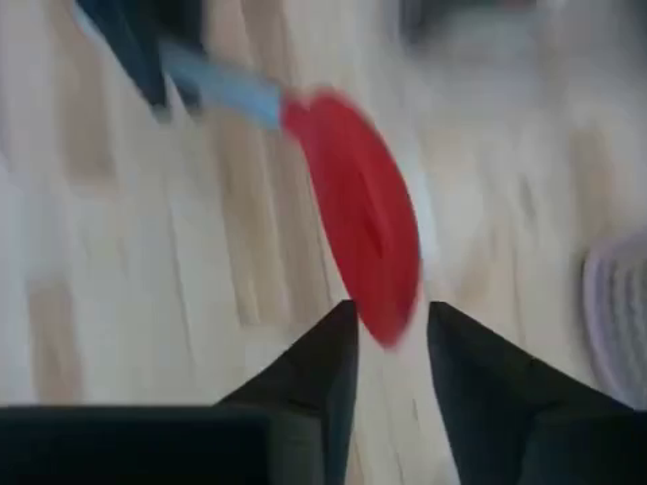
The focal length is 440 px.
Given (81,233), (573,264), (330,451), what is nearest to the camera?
(330,451)

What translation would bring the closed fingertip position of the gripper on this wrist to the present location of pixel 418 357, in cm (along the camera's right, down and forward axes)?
(6.0, 7.5, 24.3)

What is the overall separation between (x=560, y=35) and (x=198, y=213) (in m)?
0.35

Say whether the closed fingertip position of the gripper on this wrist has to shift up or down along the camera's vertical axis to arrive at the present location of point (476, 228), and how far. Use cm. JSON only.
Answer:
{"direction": "up", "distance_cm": 3.1}

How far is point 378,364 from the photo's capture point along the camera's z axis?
354 millimetres

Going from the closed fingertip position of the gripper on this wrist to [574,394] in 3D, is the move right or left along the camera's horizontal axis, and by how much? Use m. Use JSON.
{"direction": "right", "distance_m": 0.017}

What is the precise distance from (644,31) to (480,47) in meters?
0.14

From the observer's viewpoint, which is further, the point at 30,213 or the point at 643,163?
the point at 30,213

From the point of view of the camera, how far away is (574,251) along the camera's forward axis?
347 mm

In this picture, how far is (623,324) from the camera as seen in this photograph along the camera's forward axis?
0.972 ft

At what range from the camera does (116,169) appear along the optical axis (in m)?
0.39

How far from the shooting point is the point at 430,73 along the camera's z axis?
37.1 cm

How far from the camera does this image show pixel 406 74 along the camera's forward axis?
37.3 centimetres

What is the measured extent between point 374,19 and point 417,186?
0.503 ft

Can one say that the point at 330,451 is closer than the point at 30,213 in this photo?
Yes

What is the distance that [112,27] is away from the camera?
0.22 m

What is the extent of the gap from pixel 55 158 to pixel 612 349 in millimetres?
482

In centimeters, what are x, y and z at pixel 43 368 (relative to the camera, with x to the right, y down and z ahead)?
(-23.2, 10.5, 37.9)

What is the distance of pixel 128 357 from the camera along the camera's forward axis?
373 millimetres

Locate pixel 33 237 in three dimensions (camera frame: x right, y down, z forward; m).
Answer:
(-0.248, -0.004, 0.391)

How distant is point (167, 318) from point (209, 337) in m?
0.04

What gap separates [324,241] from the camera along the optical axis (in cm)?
36.6

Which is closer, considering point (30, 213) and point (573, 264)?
point (573, 264)

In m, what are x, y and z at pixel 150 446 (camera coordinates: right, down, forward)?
(-0.013, 0.016, 0.035)

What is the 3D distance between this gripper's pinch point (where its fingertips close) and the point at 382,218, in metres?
0.04

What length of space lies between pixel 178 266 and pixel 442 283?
0.22m

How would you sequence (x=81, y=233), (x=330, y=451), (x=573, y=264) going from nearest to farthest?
(x=330, y=451) < (x=573, y=264) < (x=81, y=233)
